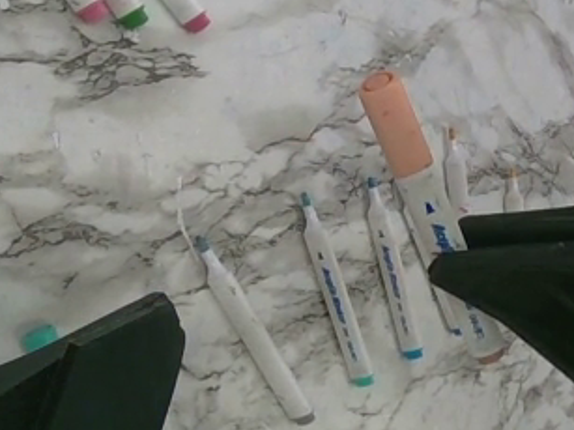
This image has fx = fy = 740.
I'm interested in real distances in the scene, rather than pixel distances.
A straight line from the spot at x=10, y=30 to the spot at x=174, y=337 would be 7.8 inches long.
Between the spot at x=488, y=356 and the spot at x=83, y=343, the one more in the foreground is the spot at x=83, y=343.
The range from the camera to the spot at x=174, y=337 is 6.0 inches.
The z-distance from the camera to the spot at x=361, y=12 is 16.9 inches.
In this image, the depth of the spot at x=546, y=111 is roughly 21.9 inches.
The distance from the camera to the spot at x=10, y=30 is 12.0 inches.
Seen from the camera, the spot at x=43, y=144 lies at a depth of 12.2 inches.
